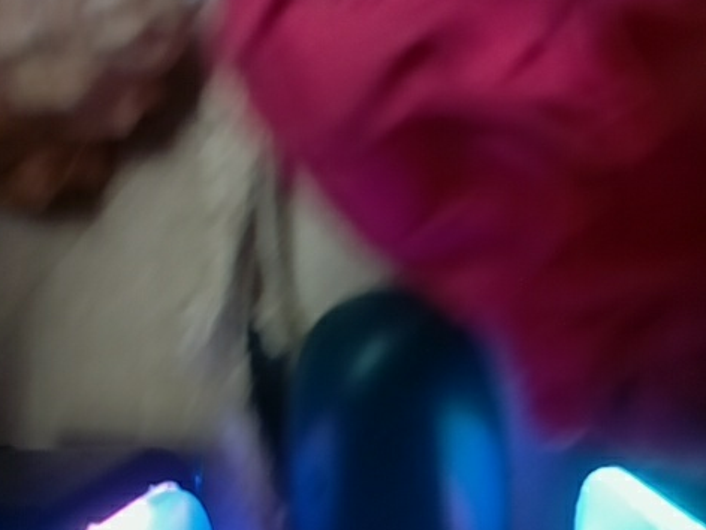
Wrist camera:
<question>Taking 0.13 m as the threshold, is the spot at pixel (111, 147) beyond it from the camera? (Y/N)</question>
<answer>N</answer>
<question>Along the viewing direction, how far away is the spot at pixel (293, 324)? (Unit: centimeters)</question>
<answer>6.3 cm</answer>
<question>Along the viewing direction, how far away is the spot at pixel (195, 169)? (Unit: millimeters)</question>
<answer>62 mm</answer>
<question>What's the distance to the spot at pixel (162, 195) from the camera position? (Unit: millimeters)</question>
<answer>63 mm</answer>
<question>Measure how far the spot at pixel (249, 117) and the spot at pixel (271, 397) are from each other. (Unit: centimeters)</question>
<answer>3.5 cm</answer>
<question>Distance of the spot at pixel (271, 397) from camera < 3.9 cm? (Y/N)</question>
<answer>N</answer>
